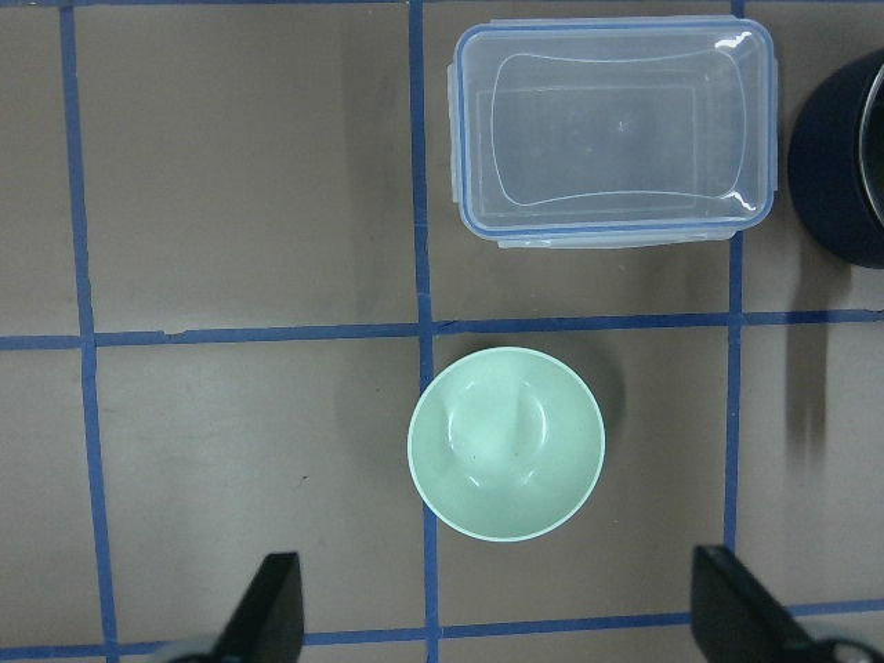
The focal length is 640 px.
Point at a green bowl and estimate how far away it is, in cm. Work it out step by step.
Position in the image: (507, 428)
Opposite edges: (408, 444), (604, 444)
Size in pixels = 604 − 408 = 196 px
True size ≈ 13.2 cm
Distance from the camera = focal length × true size / size in pixels = 640 × 13.2 / 196 = 43.1 cm
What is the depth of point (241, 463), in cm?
47.7
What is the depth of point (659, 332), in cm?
48.7
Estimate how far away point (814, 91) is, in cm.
47.3
